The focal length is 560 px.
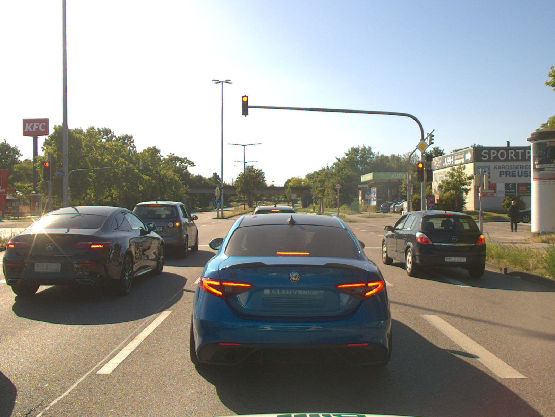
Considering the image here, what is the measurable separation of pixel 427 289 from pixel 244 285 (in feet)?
22.7

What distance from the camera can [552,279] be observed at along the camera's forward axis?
11.3 meters

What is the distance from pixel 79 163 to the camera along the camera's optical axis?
73205 millimetres

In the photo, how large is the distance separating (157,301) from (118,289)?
0.78m

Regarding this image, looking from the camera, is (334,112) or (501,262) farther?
(334,112)

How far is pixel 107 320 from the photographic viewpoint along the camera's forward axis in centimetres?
749

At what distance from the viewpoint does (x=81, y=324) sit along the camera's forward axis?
7.43m

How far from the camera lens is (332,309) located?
4.60 m

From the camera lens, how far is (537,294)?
1009 centimetres

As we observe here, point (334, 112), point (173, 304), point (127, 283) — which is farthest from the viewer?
point (334, 112)

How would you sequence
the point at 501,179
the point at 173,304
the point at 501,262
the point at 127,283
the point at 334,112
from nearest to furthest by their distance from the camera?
the point at 173,304 → the point at 127,283 → the point at 501,262 → the point at 334,112 → the point at 501,179

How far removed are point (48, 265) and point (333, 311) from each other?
18.3 ft

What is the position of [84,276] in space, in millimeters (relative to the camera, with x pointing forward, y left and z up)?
(8523, 2913, -979)

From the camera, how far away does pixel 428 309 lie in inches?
334

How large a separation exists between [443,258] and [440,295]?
7.77ft

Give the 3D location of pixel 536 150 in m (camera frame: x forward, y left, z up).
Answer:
(22.55, -10.54, 2.24)

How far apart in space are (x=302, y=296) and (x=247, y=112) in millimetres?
20410

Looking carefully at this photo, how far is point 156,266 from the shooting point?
39.2 ft

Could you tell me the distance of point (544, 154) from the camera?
2223cm

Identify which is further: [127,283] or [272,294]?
[127,283]

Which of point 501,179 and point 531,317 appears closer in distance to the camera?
point 531,317

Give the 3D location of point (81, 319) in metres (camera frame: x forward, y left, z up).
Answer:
(7.62, 2.63, -1.42)

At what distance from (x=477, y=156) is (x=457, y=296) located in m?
48.7
